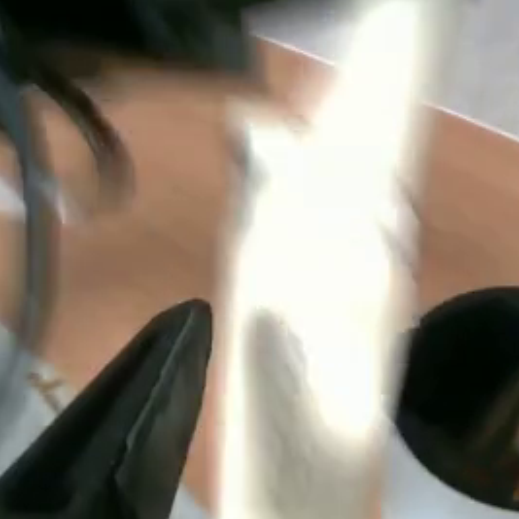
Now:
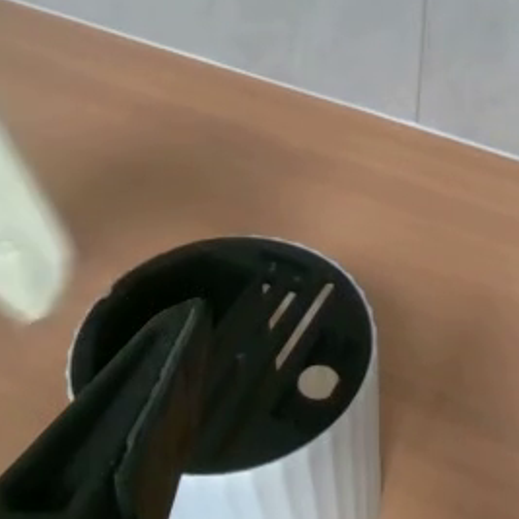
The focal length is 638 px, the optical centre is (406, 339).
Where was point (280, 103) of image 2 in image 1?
[502, 154]
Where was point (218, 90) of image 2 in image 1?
[443, 135]
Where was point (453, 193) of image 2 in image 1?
out of view
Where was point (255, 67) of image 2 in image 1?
[482, 117]
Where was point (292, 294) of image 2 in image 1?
out of view
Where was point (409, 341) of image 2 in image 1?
out of view
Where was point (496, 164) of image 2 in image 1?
out of view
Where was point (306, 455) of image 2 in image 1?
out of view
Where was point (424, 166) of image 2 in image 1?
out of view
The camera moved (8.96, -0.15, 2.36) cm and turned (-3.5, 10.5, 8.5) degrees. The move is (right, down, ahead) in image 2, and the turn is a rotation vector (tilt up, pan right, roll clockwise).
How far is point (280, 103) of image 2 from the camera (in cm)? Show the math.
Same point in image 1: (502, 154)
Lens distortion: small
Without the rotation = (502, 154) rotated by (3.5, -10.5, -8.5) degrees = (354, 109)
Shift in x = 354 - 280 = 74 px
Pixels from centre = 354 - 406 = -52 px
Depth = (focal length * move right - pixels from centre * move ahead) / shift = (638 * 8.96 - (-52) * 2.36) / 74 = (5716.48 - (-122.72)) / 74 = 5839.2 / 74 = 78.9 cm
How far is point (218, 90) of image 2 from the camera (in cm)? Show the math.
Same point in image 1: (443, 135)
Lens distortion: small
Without the rotation = (443, 135) rotated by (3.5, -10.5, -8.5) degrees = (291, 94)
Shift in x = 291 - 218 = 73 px
Pixels from centre = 291 - 406 = -115 px
Depth = (focal length * move right - pixels from centre * move ahead) / shift = (638 * 8.96 - (-115) * 2.36) / 73 = (5716.48 - (-271.4)) / 73 = 5987.88 / 73 = 82.0 cm
